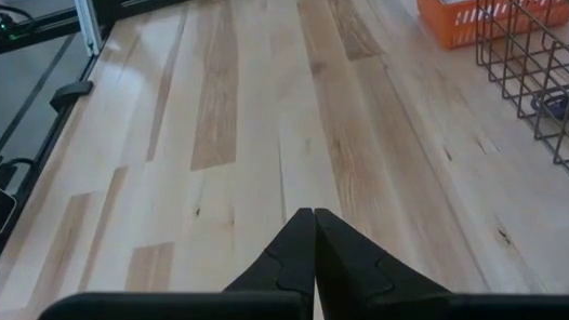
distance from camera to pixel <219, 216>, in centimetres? 29.2cm
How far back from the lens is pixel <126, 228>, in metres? 0.305m
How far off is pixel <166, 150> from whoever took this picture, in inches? 14.2in
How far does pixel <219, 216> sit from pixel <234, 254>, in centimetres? 4.0cm
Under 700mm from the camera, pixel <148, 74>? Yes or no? yes
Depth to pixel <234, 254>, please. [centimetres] 26.5cm
